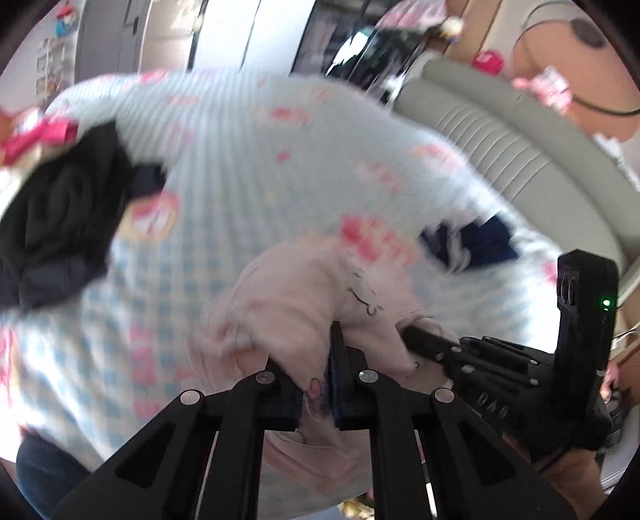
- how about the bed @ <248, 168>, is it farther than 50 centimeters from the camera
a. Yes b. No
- b. No
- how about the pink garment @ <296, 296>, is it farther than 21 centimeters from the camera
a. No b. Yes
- a. No
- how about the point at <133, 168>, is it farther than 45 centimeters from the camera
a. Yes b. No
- b. No
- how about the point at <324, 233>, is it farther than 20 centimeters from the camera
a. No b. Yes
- b. Yes
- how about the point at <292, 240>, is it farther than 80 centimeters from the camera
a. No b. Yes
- a. No
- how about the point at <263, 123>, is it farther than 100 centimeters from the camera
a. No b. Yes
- a. No
